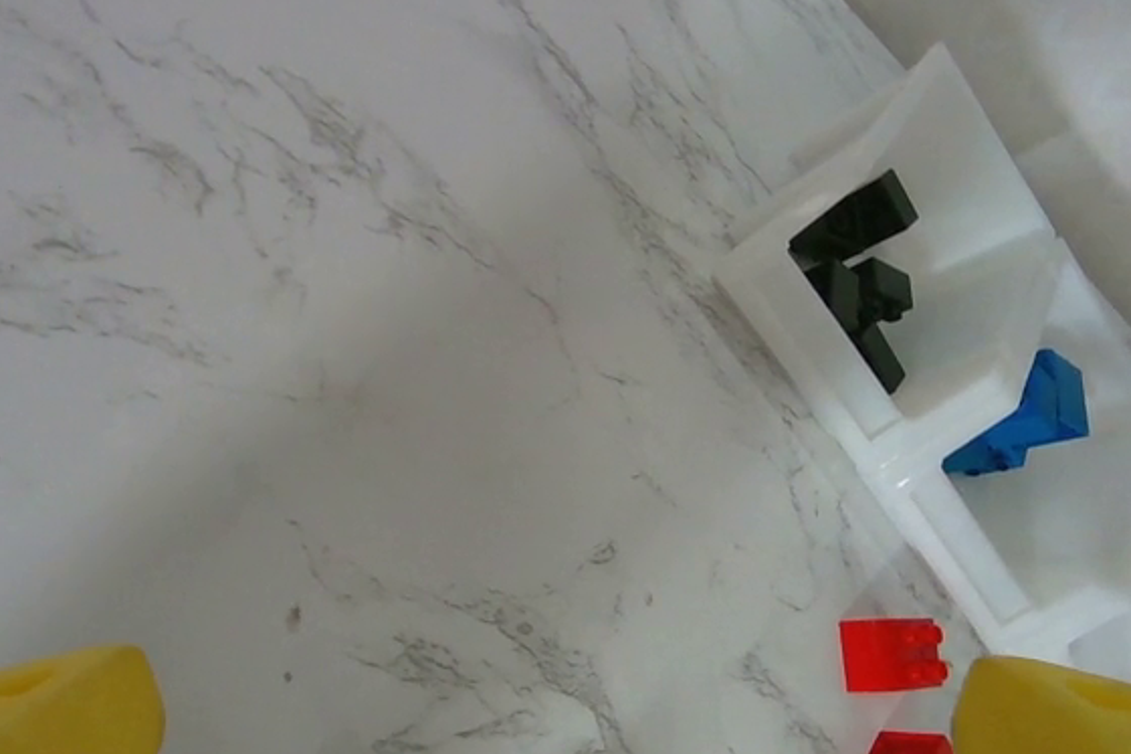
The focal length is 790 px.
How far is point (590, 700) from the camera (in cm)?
27.6
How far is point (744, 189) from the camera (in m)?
0.399
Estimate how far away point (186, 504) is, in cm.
21.6
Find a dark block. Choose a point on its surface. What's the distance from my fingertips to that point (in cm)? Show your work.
Where the fingertips would meet: pixel (554, 692), depth: about 9.5 cm
Dark block: pixel (869, 342), depth: about 36.8 cm
Ahead = object depth - fingertip depth = 36.8 - 9.5 = 27.3 cm
Right of the fingertips: about 15.0 cm
Down from the fingertips: about -7.8 cm
Distance = sqrt(ahead^2 + right^2 + down^2) = sqrt(27.3^2 + 15.0^2 + (-7.8)^2) = 32.1 cm
